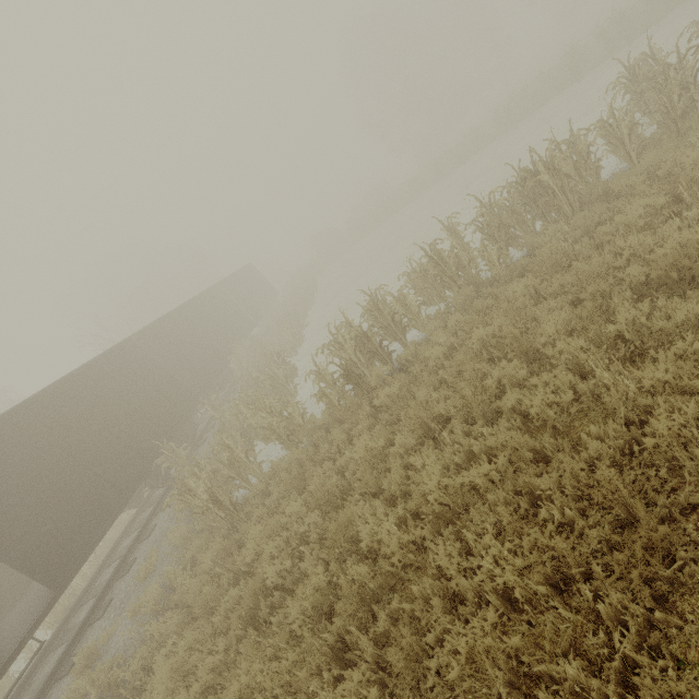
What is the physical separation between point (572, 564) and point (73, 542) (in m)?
9.99

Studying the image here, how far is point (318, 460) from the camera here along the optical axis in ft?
24.5

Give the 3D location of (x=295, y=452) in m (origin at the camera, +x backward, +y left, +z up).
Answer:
(-7.66, 1.19, -2.26)

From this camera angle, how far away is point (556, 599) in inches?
120

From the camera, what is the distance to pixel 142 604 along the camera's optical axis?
24.3 ft

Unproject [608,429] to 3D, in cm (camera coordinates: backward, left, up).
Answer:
(-361, -268, -83)

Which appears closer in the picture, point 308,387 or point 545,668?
point 545,668

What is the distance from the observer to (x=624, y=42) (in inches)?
795

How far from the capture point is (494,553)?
3.26 metres

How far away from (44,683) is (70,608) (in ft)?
8.23

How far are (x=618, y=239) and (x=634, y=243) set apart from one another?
29 centimetres

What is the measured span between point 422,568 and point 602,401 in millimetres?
3060

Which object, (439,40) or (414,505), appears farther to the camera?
(439,40)

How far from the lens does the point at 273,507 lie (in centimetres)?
748

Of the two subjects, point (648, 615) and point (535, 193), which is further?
point (535, 193)

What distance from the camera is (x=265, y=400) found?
9.45 m

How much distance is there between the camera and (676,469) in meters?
3.33

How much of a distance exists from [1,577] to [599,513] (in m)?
13.7

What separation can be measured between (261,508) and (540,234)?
8597 millimetres

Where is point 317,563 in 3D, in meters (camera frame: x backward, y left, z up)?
(-5.22, 0.48, -3.19)

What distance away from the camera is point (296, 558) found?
5.55 m

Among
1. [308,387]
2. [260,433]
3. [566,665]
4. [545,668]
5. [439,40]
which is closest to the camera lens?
[566,665]

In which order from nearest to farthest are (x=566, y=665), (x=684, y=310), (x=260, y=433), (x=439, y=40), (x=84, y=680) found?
(x=566, y=665) → (x=684, y=310) → (x=84, y=680) → (x=260, y=433) → (x=439, y=40)
